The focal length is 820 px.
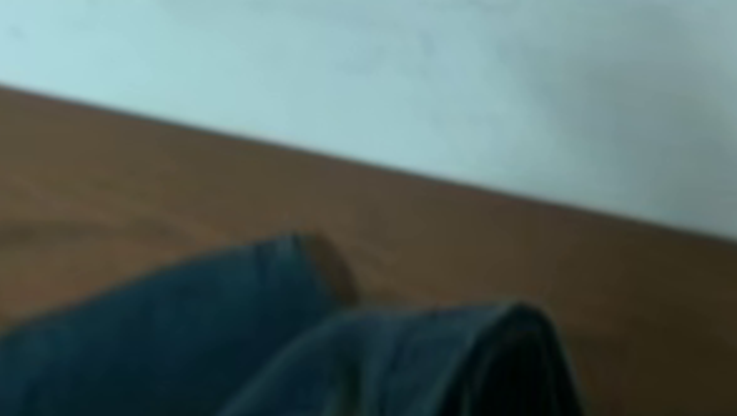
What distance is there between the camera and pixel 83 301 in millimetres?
361

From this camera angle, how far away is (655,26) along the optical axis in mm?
277

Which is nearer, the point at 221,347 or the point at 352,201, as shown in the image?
the point at 221,347

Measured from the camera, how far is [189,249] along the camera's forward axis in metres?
0.377

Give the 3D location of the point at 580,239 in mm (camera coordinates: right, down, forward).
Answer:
(94, 13, 362)

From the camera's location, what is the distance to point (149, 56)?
1.265 ft

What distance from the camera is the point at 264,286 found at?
1.168 feet

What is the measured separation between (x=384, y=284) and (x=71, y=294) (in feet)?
0.455

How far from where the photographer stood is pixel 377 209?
0.381 metres

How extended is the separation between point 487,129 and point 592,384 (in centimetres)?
11.1

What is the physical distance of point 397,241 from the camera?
1.210ft

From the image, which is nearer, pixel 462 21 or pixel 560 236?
pixel 462 21

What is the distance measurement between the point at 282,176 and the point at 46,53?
0.138 metres

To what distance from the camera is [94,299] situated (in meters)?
0.360

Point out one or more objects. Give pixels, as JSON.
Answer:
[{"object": "shorts", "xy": [447, 412]}]

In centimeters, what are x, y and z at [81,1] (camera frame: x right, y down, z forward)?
(-13.2, -9.5, 36.9)

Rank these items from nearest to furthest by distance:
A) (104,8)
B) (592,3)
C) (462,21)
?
1. (592,3)
2. (462,21)
3. (104,8)

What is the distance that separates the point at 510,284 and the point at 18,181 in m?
0.247
